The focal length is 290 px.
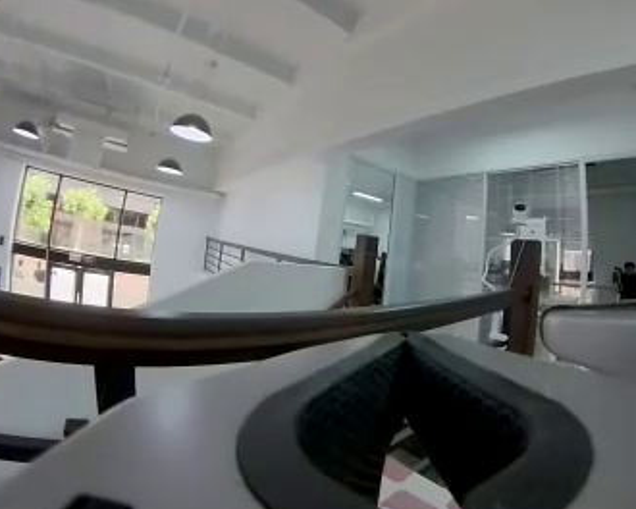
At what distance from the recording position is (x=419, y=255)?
4300 mm

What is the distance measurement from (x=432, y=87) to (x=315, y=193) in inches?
81.30

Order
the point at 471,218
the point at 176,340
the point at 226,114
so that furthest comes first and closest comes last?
the point at 226,114 → the point at 471,218 → the point at 176,340

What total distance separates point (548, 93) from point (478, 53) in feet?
2.01

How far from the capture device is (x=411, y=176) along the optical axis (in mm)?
4288

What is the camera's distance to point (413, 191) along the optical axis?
4.37 meters

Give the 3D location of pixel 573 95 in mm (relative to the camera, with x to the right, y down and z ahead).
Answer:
(1471, -910, 1102)

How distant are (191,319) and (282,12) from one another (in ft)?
12.24

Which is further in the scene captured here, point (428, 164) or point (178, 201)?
point (178, 201)

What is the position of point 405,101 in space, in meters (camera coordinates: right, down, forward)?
(0.664, -1.234, 2.049)

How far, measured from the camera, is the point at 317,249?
353.7 cm

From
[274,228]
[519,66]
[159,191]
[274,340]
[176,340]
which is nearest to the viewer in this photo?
[176,340]

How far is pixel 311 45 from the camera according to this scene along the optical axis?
334.5cm

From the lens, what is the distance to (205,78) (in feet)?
14.35

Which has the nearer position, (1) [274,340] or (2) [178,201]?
(1) [274,340]

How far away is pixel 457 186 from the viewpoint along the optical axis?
12.273ft

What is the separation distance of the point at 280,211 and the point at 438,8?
3313mm

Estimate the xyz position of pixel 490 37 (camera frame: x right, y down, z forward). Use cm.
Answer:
(111.2, -147.8, 138.7)

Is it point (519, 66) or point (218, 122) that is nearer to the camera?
point (519, 66)

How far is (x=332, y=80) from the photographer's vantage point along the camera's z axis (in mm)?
3121

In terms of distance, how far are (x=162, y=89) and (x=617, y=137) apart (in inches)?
263.70

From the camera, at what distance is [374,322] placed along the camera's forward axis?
0.67m

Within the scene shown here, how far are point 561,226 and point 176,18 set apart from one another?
5553 millimetres
